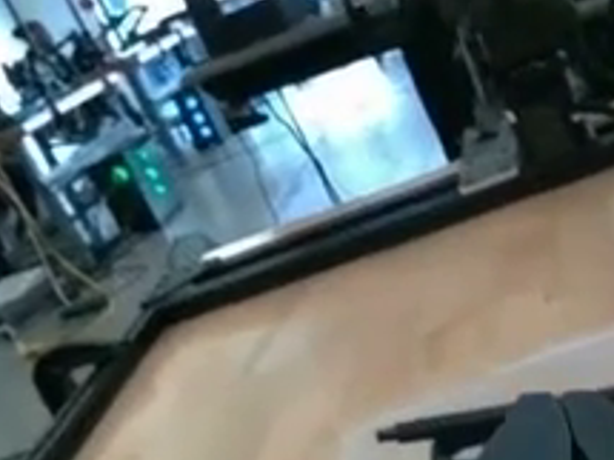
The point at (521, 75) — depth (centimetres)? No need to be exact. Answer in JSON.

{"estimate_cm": 70}

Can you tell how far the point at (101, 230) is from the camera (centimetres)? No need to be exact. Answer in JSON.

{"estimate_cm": 477}

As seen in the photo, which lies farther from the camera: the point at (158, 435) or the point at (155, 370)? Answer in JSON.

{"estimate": "point at (155, 370)"}

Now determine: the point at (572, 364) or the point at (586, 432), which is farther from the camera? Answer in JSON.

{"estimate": "point at (572, 364)"}

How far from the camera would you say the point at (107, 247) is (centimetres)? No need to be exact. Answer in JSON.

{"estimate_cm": 476}

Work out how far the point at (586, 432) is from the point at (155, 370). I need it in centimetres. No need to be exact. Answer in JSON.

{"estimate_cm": 67}

